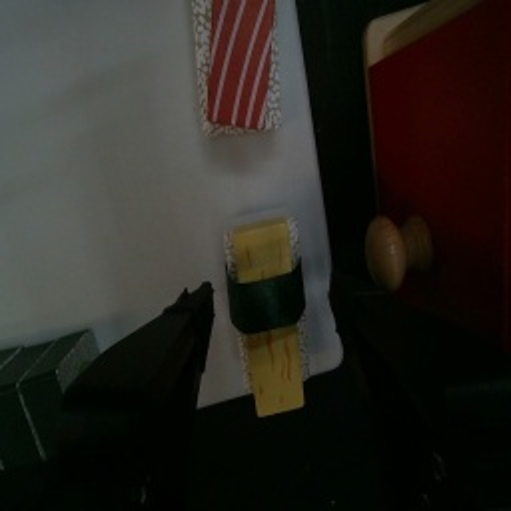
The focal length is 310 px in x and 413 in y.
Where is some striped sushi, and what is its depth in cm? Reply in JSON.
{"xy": [244, 60], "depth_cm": 12.5}
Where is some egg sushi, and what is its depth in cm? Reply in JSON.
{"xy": [268, 314], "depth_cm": 14.7}
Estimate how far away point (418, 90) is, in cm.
11.4
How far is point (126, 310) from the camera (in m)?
0.181
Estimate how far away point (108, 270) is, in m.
0.176
